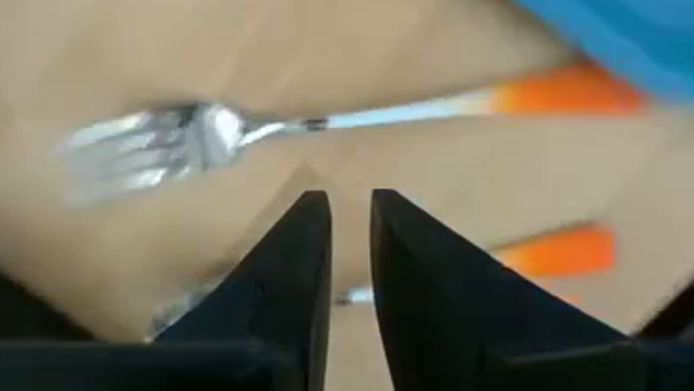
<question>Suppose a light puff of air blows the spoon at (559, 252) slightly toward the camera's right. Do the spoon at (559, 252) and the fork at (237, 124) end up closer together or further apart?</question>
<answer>further apart</answer>
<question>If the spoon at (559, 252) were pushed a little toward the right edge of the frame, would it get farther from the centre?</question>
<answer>yes</answer>
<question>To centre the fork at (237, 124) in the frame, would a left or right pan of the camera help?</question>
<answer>left</answer>
